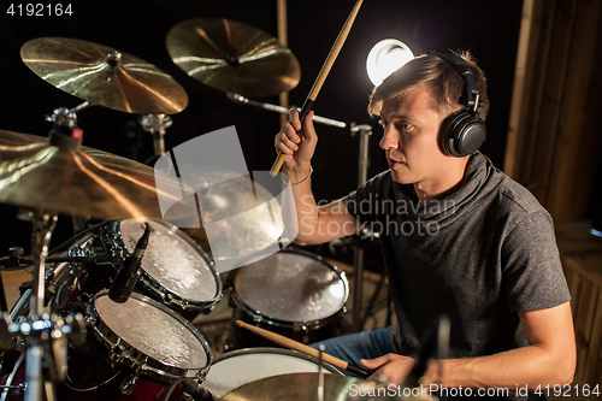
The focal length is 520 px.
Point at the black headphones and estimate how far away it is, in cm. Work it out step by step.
Pixel: (466, 119)
Opposite edges: (460, 57), (464, 155)
Size in the image = √((464 − 460)² + (155 − 57)²) = 98 px
Real size ≈ 22.8 cm
Distance from the camera = focal length × real size ÷ size in the image = 520 × 22.8 ÷ 98 = 121.0 cm
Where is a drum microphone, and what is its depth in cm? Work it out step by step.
Pixel: (129, 271)
Opposite edges: (114, 301), (149, 225)
Size in the image = √((149 − 114)² + (301 − 225)²) = 84 px
Real size ≈ 17.5 cm
Distance from the camera = focal length × real size ÷ size in the image = 520 × 17.5 ÷ 84 = 108.3 cm
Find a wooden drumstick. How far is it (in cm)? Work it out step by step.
Pixel: (305, 349)
Opposite edges: (236, 322), (370, 375)
Size in the image = √((370 − 236)² + (375 − 322)²) = 144 px
Real size ≈ 30.4 cm
Distance from the camera = focal length × real size ÷ size in the image = 520 × 30.4 ÷ 144 = 109.8 cm
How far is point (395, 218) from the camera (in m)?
1.496
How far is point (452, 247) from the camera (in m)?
1.297
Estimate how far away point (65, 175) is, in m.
0.898
